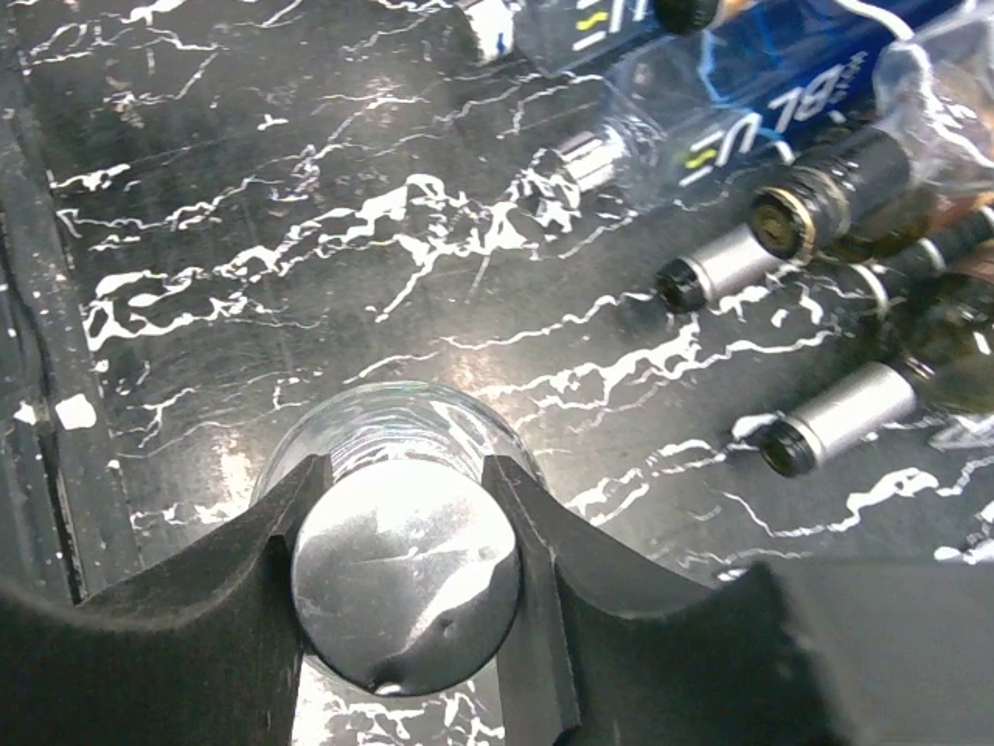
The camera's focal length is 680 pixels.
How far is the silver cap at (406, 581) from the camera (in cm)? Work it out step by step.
Physical span ≈ 3.5 cm
Opposite edges: (406, 460), (406, 695)
Apparent span = 695 - 460 = 235 px
Depth = focal length * physical span / apparent span = 680 * 3.5 / 235 = 10.1 cm
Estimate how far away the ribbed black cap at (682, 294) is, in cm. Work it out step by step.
Physical span ≈ 2.6 cm
Opposite edges: (668, 265), (690, 311)
Apparent span = sqrt((690 - 668)^2 + (311 - 265)^2) = 51 px
Depth = focal length * physical span / apparent span = 680 * 2.6 / 51 = 34.7 cm
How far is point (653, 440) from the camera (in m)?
0.370
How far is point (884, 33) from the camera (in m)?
0.327
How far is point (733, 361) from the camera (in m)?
0.377
